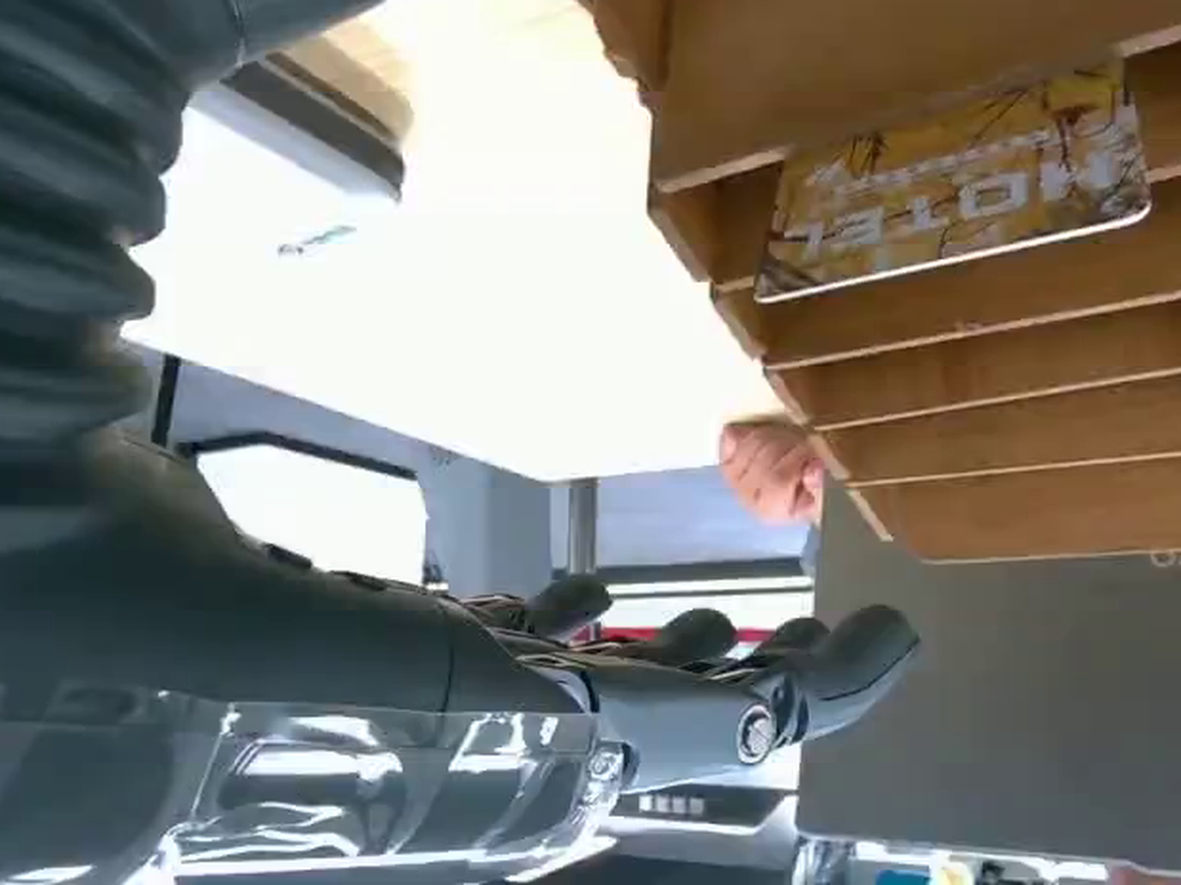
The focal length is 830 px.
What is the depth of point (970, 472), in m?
0.199
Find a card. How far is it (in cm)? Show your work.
Location: (953, 197)
Endpoints: (765, 238), (1138, 135)
Size in pixels = sqrt((1138 - 765)^2 + (238 - 135)^2) = 387 px
True size: about 5.2 cm
Distance = focal length * true size / size in pixels = 830 * 5.2 / 387 = 11.2 cm
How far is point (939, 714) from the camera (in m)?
0.358
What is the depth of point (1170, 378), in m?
0.182
